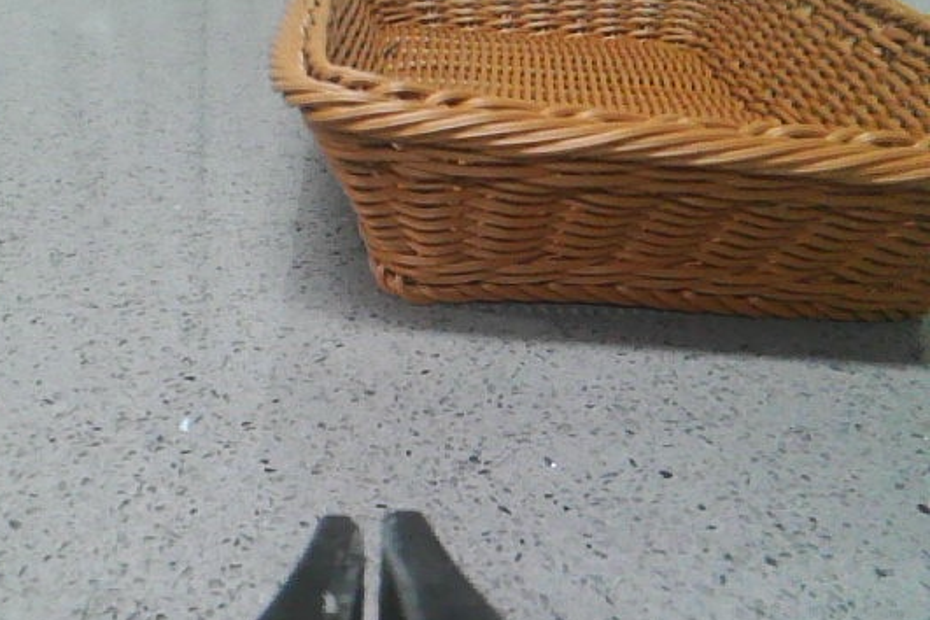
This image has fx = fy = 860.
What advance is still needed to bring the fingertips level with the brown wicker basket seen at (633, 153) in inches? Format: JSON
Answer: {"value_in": 4.2}
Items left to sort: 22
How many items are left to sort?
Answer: There are 22 items left to sort.
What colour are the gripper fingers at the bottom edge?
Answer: The gripper fingers are dark grey.
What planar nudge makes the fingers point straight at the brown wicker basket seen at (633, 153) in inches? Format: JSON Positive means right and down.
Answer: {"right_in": 2.4, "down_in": -1.9}
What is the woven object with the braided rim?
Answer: a wicker basket
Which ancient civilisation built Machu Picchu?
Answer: the Inca
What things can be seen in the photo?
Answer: a basket, a speckled surface, gripper fingers
